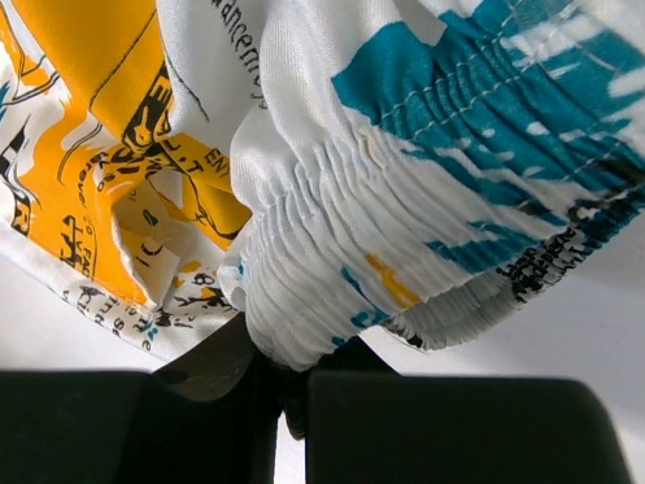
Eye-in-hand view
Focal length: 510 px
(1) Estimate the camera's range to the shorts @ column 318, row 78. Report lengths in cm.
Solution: 8.4 centimetres.
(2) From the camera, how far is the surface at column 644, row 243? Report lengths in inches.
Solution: Close to 4.8 inches.
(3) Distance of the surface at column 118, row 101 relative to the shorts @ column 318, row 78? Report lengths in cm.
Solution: Roughly 7.2 centimetres in a straight line.
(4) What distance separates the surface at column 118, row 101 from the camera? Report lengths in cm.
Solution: Roughly 13.1 centimetres.
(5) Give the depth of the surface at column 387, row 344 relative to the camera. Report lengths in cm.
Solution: That's 18.7 centimetres.
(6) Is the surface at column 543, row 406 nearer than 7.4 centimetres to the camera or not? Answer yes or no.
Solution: yes
